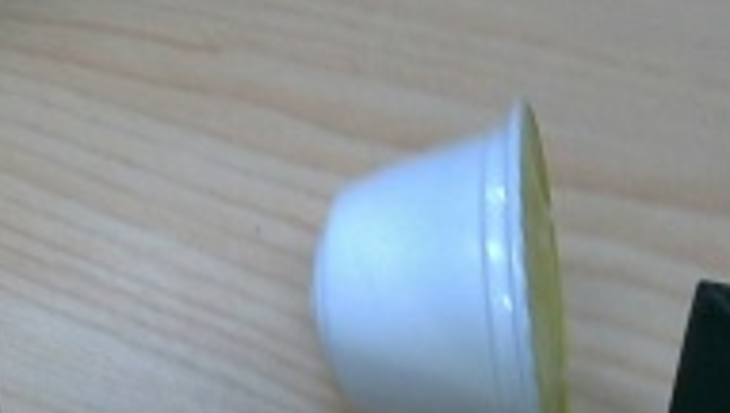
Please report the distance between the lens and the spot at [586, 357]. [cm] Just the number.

14.8

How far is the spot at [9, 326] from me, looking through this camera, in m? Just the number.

0.147

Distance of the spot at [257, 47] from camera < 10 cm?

no

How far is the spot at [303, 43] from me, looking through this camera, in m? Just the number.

0.208

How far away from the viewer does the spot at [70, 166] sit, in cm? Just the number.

17.8

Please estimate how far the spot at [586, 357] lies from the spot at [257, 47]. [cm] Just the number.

10.9

